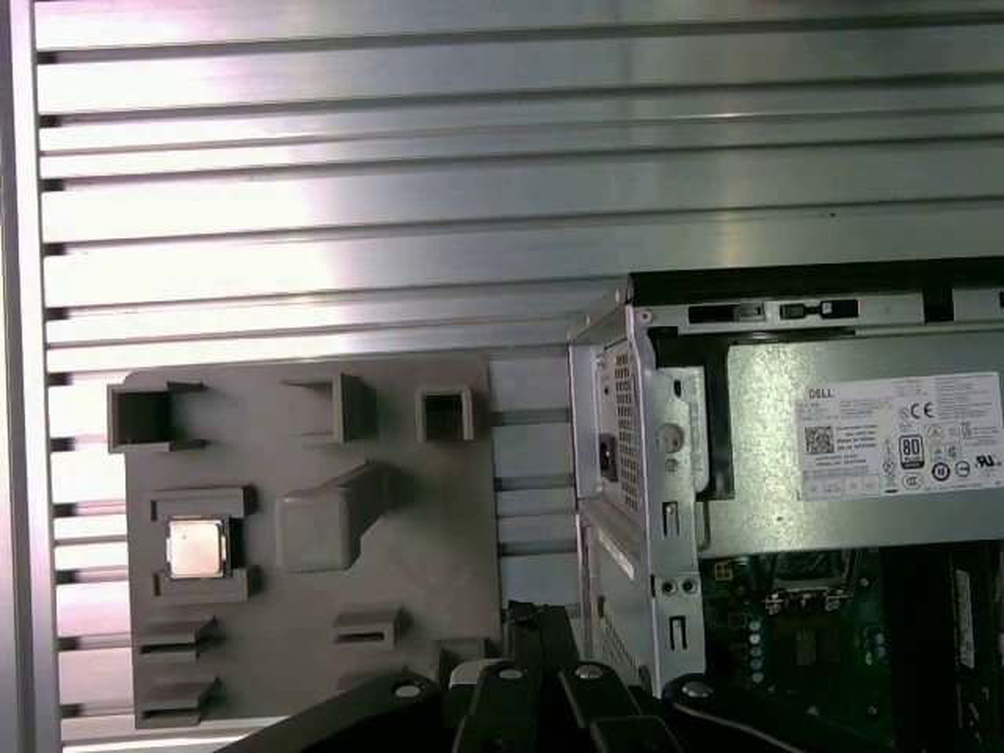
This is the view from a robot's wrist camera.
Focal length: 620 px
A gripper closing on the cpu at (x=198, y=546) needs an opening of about 3.4 cm.
